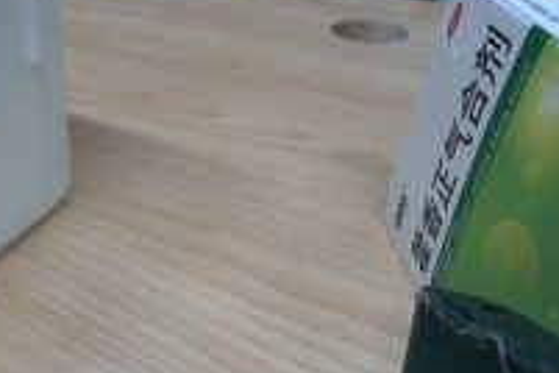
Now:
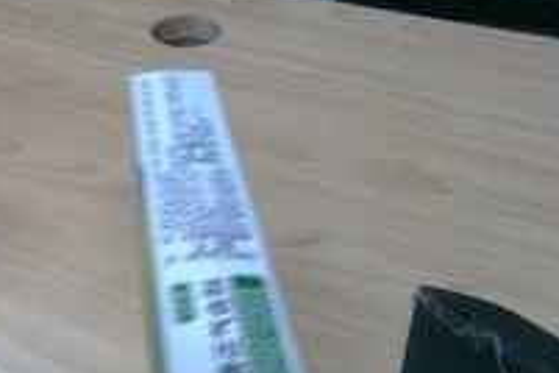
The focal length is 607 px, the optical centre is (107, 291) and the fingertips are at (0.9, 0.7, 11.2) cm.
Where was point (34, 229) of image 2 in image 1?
[256, 182]
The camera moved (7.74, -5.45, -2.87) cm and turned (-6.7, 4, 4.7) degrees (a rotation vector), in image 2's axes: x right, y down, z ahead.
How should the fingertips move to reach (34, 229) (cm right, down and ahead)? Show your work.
In image 1: (256, 182)
Lens distortion: small
Without the rotation = (256, 182) rotated by (6.7, -4, -4.7) degrees = (203, 99)
Shift in x = 203 - 34 = 169 px
Pixels from centre = 203 - 107 = 96 px
Depth = (focal length · move right - pixels from centre · move ahead) / shift = (607 · 7.74 - 96 · (-2.87)) / 169 = (4698.18 - (-275.52)) / 169 = 4973.7 / 169 = 29.4 cm
Right of the camera = (x - centre x) · depth / focal length = (34 - 107) · 29.4 / 607 = -3.5 cm
Down from the camera = (y - centre y) · depth / focal length = (229 - 291) · 29.4 / 607 = -3.0 cm
Offset = (right, down, depth) - fingertips = (-3.5, -3.0, 29.4) - (0.9, 0.7, 11.2) = (-4.4, -3.7, 18.2) cm
Would closing now pinch that exact spot? no
